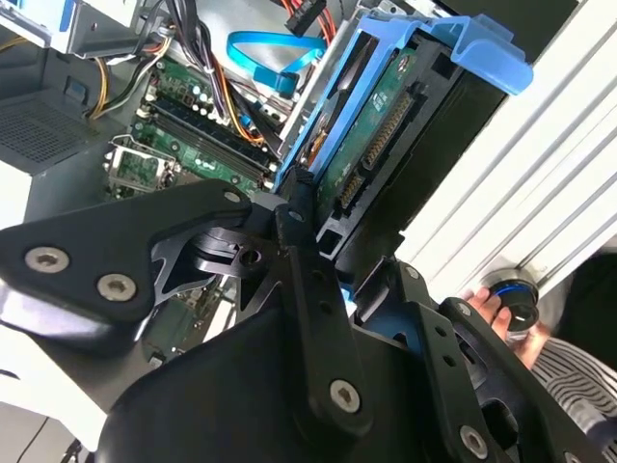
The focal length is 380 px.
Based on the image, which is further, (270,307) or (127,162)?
(127,162)

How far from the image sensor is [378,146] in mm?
118

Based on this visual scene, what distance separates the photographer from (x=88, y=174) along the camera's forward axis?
1.284ft

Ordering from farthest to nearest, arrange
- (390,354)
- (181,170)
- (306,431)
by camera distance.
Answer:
1. (181,170)
2. (390,354)
3. (306,431)

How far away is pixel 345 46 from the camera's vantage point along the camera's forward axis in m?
0.245

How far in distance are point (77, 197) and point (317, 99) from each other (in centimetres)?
28.7

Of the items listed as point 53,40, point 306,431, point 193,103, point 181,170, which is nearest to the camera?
point 306,431

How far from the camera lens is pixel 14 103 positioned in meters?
0.355

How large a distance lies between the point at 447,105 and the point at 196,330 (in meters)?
0.421

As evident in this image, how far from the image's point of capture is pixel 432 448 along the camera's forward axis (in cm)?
6.7

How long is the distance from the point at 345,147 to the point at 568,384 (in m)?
0.728

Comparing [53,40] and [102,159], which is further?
[102,159]

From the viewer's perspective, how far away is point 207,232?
0.103 metres

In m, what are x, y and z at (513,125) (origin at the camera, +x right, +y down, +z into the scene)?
(0.217, -0.109, 0.398)

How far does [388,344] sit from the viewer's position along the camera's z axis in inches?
3.54

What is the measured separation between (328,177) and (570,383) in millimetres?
725

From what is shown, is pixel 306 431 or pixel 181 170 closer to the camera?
pixel 306 431

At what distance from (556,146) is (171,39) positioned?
40.7 centimetres

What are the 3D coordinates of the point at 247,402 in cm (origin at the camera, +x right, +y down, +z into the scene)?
(-1.0, 2.8, 6.2)

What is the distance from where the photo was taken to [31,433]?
1261 millimetres

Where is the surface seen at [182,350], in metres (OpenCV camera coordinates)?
(-0.138, 0.134, 0.423)

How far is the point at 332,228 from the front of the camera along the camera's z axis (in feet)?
0.421

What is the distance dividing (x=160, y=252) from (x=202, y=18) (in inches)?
14.41
